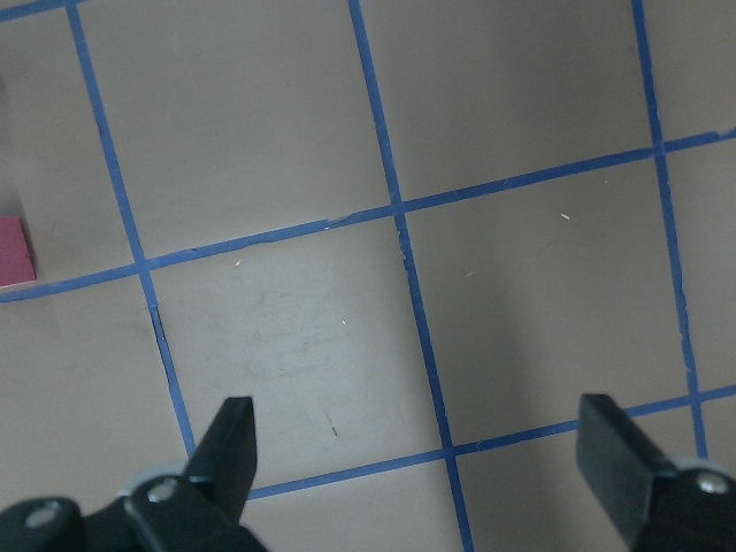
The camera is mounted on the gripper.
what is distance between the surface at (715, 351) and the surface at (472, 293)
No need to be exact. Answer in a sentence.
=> The distance of the surface at (715, 351) from the surface at (472, 293) is about 9 inches.
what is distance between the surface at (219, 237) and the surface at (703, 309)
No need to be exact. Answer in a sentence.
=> The distance of the surface at (219, 237) from the surface at (703, 309) is about 18 inches.
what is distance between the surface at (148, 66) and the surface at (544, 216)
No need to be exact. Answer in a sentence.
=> The distance of the surface at (148, 66) from the surface at (544, 216) is about 15 inches.
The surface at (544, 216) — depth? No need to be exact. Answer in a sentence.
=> The range from the camera to the surface at (544, 216) is 19 inches.
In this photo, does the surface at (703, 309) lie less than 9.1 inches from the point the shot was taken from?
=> no
